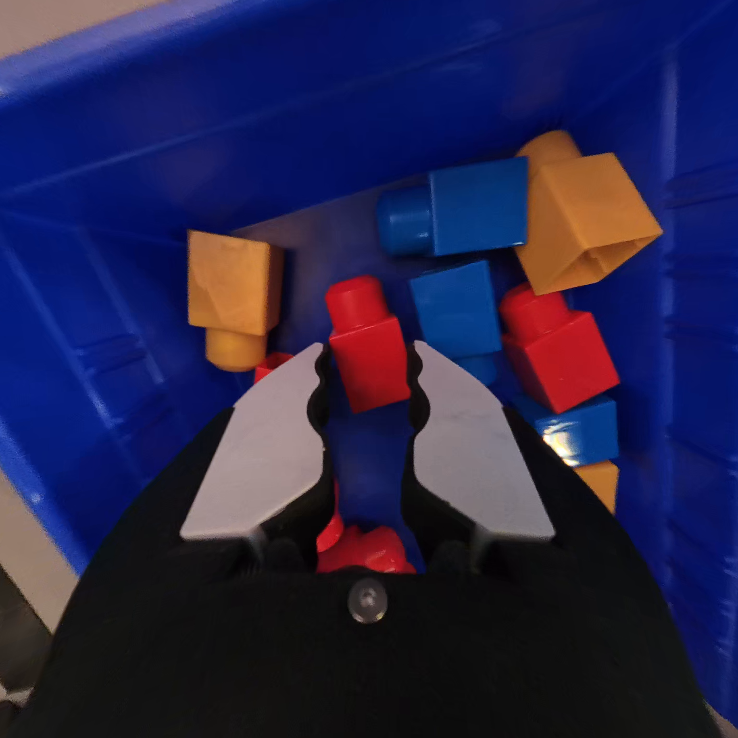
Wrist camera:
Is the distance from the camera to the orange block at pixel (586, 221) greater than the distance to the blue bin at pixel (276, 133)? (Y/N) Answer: Y
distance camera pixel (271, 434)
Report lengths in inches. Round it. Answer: Its depth is about 3 in.
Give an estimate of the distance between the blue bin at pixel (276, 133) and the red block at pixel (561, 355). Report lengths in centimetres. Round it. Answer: It comes to 14 cm.
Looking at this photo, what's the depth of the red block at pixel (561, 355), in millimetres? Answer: That's 146 mm.
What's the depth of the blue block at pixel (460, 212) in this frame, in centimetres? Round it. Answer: Roughly 13 cm.
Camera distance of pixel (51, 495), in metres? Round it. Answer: It's 0.08 m away.
